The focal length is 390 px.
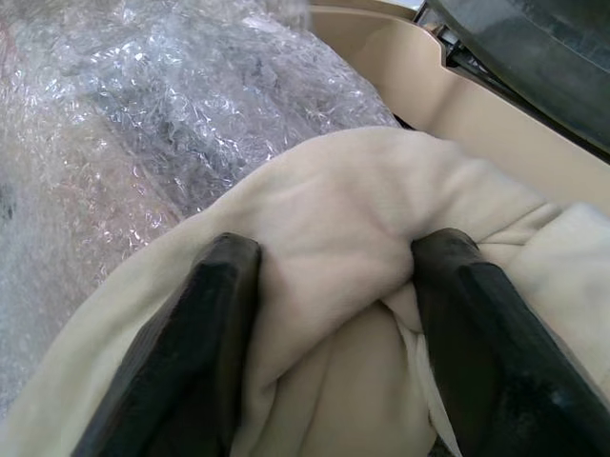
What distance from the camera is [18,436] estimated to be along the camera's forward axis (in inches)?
3.14

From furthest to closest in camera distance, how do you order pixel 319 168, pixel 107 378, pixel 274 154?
pixel 274 154 > pixel 319 168 > pixel 107 378

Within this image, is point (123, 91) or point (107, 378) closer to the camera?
point (107, 378)

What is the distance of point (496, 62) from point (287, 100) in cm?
33.3

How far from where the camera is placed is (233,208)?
100 millimetres

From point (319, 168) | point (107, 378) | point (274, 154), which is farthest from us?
point (274, 154)

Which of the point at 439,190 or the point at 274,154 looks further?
the point at 274,154

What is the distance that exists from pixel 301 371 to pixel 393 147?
0.064 m

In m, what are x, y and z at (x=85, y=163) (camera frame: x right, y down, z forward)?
(-0.075, -0.020, 0.129)

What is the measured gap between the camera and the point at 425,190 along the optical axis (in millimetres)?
102

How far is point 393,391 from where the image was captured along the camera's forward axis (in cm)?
8.8

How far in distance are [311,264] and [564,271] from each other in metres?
0.059

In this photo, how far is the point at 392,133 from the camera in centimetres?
10.9

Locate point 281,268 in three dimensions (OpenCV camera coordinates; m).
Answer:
(-0.006, 0.011, 0.089)

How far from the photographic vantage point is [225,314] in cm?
6.4

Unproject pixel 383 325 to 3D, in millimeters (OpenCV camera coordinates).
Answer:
(19, 25, 94)

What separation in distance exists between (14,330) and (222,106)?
11.3 cm

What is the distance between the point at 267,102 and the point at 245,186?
0.149ft

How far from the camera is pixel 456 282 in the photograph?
7.4 cm

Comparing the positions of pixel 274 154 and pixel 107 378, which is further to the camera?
pixel 274 154

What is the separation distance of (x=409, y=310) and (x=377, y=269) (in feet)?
0.041

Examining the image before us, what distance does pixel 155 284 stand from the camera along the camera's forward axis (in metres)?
0.092

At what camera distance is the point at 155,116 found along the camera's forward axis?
0.131 m
